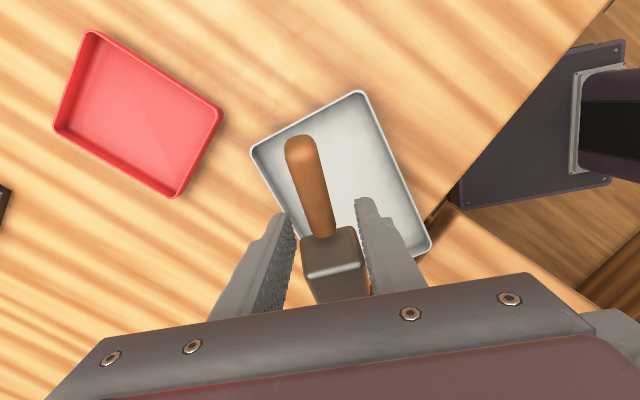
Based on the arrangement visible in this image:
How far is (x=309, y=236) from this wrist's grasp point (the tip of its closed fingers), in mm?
21

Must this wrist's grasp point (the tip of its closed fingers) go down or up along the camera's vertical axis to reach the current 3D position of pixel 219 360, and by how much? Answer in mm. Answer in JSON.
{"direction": "down", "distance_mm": 20}

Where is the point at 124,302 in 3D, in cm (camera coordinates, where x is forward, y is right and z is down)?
(45.0, -29.7, 15.6)

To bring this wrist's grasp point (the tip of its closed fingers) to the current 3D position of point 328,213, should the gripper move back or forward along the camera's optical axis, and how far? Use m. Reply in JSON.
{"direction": "back", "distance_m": 0.020}

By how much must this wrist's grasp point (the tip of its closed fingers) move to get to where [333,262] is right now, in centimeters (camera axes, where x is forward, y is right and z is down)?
(-0.2, 0.5, 2.4)

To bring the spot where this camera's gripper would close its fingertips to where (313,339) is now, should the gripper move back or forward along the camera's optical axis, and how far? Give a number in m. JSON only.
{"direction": "back", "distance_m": 0.122}

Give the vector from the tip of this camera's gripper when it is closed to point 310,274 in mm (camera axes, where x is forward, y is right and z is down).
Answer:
(-4, -9, 31)

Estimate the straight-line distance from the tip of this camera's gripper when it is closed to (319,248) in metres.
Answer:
0.02

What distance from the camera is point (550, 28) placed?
0.32 metres

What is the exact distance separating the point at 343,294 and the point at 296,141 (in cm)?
11.5

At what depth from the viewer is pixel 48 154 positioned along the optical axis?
381 mm

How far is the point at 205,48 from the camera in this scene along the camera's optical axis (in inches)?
13.29

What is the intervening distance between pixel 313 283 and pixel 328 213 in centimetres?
4.9

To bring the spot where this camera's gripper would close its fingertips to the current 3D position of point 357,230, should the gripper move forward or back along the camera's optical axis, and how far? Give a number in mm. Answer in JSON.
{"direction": "forward", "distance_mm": 215}

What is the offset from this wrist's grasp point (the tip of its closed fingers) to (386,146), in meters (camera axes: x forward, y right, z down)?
(0.157, 0.074, -0.076)

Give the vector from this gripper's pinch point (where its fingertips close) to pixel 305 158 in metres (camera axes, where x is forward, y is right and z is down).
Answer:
(-0.051, -0.010, -0.033)

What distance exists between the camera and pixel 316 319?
0.07m

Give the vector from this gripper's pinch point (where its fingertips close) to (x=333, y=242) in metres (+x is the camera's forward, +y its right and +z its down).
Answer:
(0.007, 0.006, 0.013)

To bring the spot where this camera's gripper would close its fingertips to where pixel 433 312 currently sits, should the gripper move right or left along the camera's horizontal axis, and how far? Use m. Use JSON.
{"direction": "right", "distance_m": 0.021}
